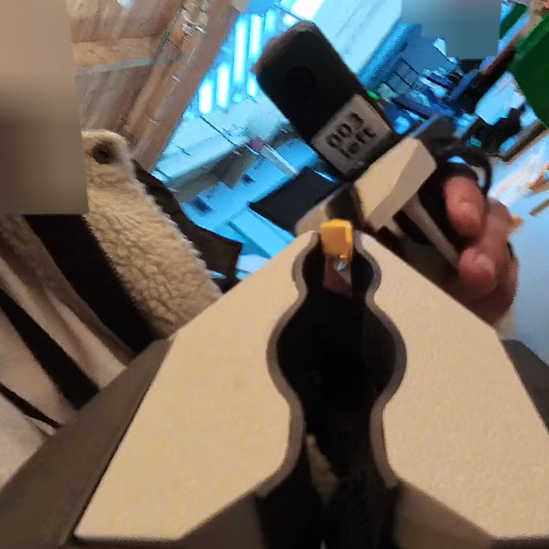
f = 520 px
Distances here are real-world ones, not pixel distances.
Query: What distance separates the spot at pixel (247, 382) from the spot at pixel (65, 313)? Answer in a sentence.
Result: The distance separating the spot at pixel (247, 382) and the spot at pixel (65, 313) is roughly 26.6 centimetres.
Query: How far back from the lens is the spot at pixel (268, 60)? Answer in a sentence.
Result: The spot at pixel (268, 60) has a depth from the camera of 28.9 centimetres.
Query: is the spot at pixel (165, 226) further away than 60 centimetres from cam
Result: no
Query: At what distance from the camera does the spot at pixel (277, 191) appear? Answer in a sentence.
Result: Seen from the camera, the spot at pixel (277, 191) lies at a depth of 139.3 centimetres.
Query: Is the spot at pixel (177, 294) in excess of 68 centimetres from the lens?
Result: no
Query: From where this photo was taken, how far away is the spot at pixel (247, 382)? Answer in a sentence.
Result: The distance from the camera to the spot at pixel (247, 382) comes out to 8.7 centimetres.
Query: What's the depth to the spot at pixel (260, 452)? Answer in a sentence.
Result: The image puts the spot at pixel (260, 452) at a depth of 7.4 centimetres.
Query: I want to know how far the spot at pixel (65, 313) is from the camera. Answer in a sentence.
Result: Seen from the camera, the spot at pixel (65, 313) lies at a depth of 32.6 centimetres.
